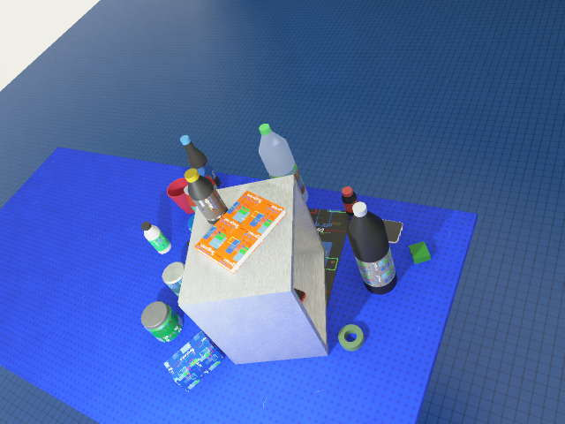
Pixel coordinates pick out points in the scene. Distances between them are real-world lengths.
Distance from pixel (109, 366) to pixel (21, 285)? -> It's about 1.9 feet.
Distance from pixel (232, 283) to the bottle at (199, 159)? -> It's about 2.3 feet.
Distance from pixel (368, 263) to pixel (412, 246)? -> It's about 0.7 feet.
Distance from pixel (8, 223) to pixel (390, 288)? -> It's about 5.2 feet.
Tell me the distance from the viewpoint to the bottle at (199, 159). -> Its depth is about 5.2 feet.
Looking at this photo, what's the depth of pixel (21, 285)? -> Looks like 5.5 feet.
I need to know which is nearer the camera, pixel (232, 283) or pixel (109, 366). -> Pixel (232, 283), it seems.
